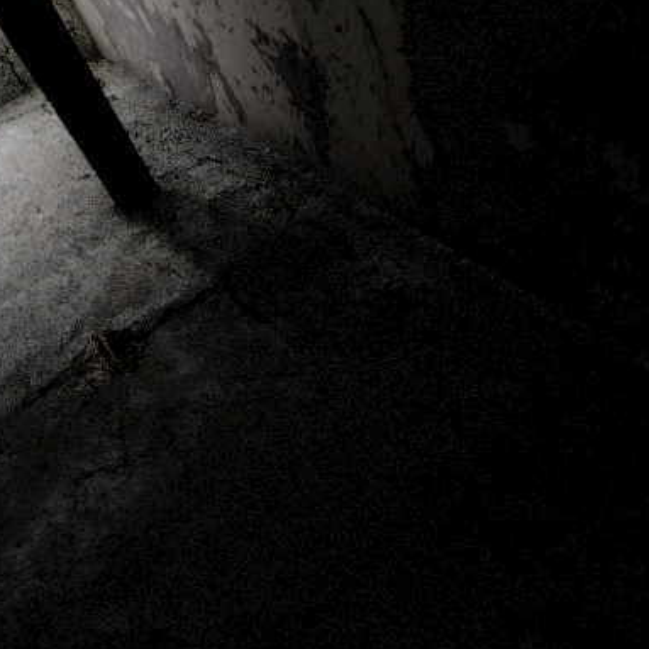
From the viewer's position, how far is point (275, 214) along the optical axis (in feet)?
20.1

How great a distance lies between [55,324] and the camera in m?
5.86

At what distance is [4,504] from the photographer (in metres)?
4.49

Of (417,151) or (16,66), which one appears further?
(16,66)

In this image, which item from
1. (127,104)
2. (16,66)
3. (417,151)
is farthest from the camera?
(16,66)

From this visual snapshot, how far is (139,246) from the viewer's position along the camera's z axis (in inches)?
253

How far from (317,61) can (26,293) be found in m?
4.29

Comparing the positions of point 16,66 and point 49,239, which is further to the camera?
point 16,66

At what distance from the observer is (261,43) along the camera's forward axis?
18.0 feet

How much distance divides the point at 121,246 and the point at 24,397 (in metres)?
2.12

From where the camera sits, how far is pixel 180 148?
784cm

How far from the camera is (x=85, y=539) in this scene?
409 cm

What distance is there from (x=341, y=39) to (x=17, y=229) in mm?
5491

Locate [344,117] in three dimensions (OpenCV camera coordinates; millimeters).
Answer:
(190, -2006, 5098)

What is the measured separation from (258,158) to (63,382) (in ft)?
12.1

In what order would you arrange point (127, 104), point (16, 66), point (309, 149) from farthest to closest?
point (16, 66), point (127, 104), point (309, 149)

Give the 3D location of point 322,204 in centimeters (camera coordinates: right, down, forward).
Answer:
(-3, -137, 602)

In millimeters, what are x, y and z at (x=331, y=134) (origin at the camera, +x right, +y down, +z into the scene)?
(64, -1995, 5530)

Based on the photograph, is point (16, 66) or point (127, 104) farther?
point (16, 66)

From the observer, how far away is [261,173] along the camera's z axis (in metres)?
6.78

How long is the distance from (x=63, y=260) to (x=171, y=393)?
3.01 meters

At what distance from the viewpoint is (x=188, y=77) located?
802 cm

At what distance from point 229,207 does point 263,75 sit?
1.56 meters
